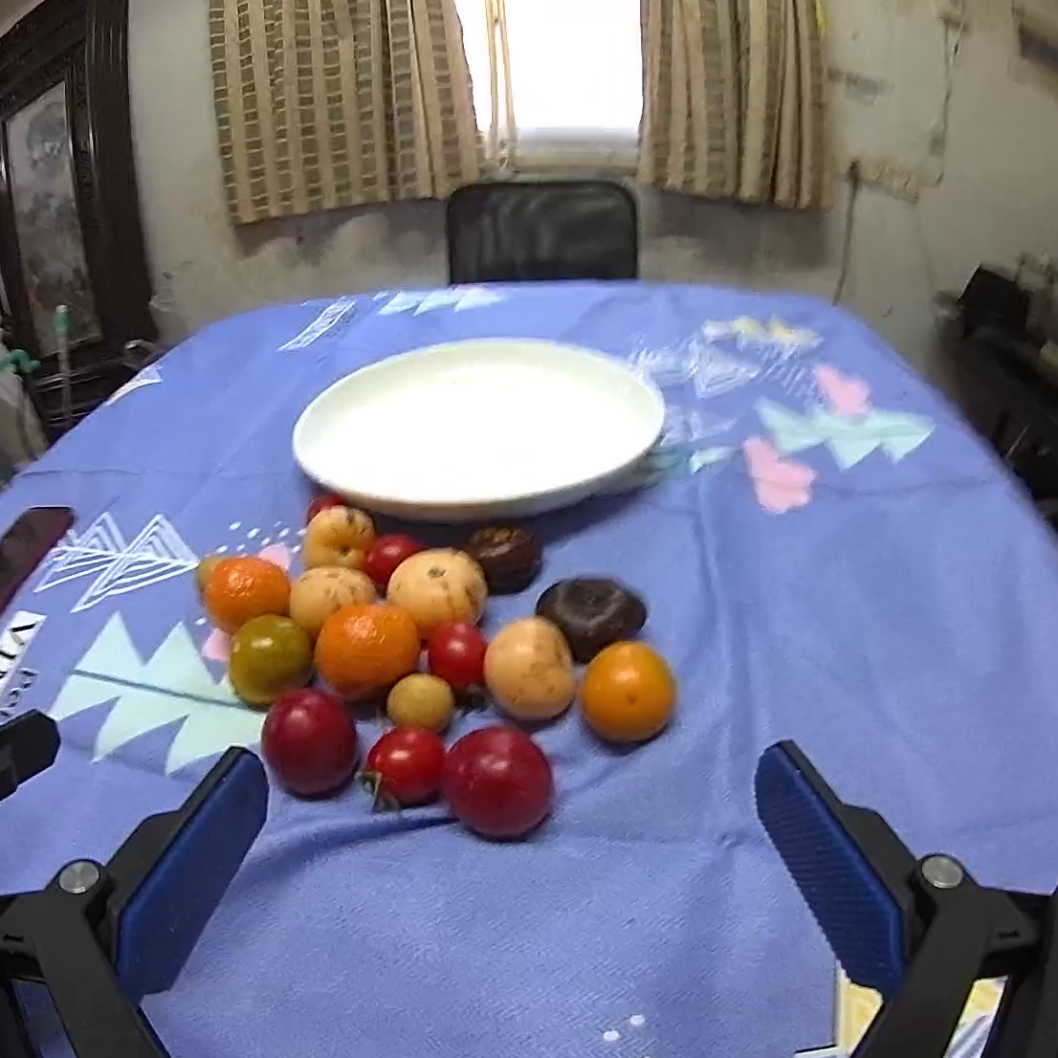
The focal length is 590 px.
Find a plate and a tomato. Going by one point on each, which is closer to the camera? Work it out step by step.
Plate: at (464, 429), depth ≈ 42.4 cm
Tomato: at (496, 779), depth ≈ 18.8 cm
Comparison: 18.8 < 42.4
Closer: tomato
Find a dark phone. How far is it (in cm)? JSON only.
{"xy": [12, 572], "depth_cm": 33.4}
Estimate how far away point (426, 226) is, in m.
1.309
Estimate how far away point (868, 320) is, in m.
1.284
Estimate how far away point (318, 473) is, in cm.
33.1
